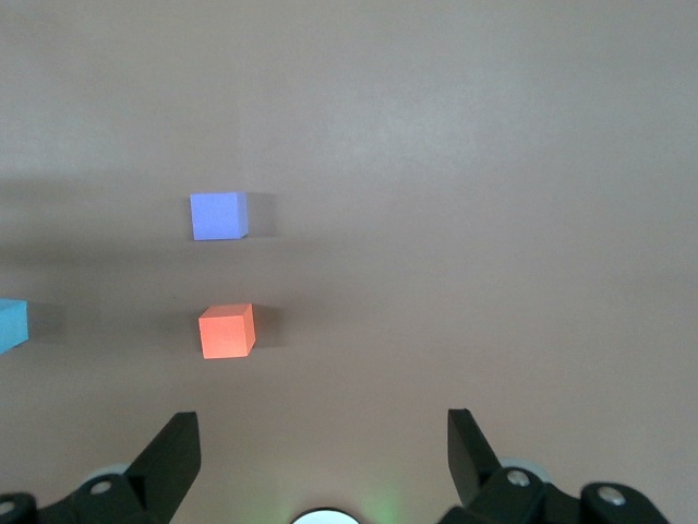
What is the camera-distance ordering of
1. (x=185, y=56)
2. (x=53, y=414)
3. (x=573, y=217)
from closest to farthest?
(x=185, y=56)
(x=573, y=217)
(x=53, y=414)

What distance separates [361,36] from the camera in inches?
22.19

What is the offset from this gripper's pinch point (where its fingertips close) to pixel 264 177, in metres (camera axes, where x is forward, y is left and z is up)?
(0.435, 0.113, 0.182)

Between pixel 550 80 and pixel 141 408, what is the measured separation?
0.79 meters

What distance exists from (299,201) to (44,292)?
409 millimetres

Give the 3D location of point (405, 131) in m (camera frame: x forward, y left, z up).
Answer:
(0.590, -0.075, 0.185)

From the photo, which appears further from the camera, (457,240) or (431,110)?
(457,240)

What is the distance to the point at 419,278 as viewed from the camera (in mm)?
634

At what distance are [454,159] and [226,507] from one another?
26.48 inches

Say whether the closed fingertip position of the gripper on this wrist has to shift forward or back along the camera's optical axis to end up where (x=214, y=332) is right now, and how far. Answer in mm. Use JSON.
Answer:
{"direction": "forward", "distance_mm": 417}

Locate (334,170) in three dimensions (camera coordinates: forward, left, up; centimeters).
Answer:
(59.9, 2.5, 13.2)

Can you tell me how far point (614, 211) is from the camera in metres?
0.62

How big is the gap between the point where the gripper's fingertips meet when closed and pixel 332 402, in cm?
53.5

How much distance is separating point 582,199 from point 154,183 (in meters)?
0.62

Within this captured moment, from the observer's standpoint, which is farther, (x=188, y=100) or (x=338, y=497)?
(x=338, y=497)

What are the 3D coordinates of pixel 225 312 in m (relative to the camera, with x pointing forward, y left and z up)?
(0.600, 0.180, -0.070)

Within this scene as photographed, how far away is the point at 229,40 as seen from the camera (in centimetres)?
56.2

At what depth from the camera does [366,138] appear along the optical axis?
0.59 m

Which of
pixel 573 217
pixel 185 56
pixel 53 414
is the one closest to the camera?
pixel 185 56

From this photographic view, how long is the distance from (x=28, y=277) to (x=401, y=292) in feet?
1.83

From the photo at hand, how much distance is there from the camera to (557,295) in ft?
2.11

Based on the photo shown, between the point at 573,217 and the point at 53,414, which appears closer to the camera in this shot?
the point at 573,217

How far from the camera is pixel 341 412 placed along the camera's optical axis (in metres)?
0.68

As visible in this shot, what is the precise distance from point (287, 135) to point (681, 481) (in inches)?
33.96

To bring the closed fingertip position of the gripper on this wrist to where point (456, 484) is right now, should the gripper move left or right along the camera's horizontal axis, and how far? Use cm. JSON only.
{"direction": "right", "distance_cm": 4.5}

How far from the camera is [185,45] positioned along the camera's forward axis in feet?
1.84

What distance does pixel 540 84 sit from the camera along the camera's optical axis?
58.1 cm
